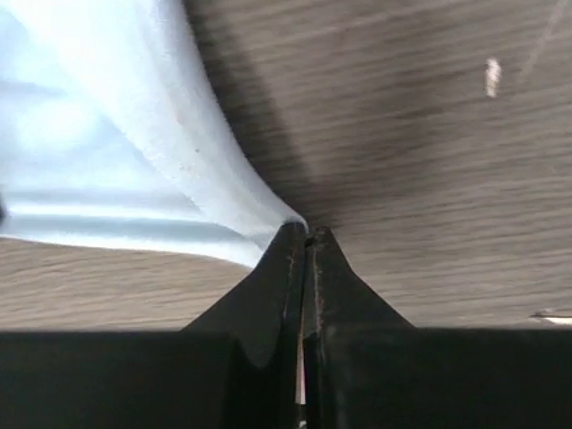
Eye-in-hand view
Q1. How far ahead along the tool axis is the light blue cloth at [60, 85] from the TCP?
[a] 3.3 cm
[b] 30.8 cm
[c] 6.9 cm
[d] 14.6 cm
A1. a

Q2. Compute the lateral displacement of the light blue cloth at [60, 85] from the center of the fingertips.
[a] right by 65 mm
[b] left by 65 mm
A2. b

